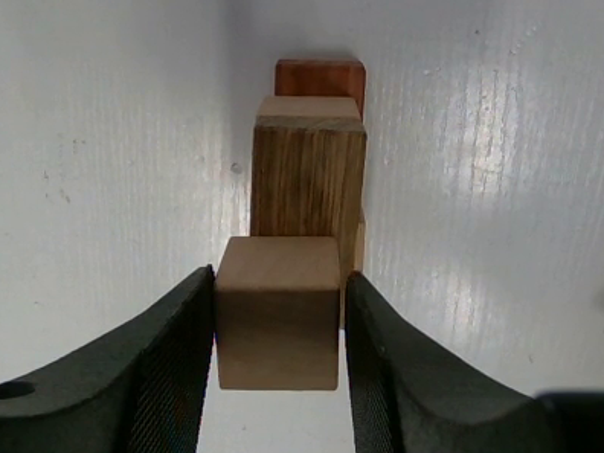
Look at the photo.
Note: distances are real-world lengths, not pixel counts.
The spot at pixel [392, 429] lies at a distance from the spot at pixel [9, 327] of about 22.6 cm.
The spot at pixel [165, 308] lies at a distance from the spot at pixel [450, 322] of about 15.9 cm.
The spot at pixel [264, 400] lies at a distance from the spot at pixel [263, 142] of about 14.4 cm.
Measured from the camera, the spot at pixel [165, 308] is 11.3 cm away.
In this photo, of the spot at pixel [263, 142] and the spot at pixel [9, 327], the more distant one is the spot at pixel [9, 327].
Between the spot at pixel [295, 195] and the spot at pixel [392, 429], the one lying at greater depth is the spot at pixel [295, 195].
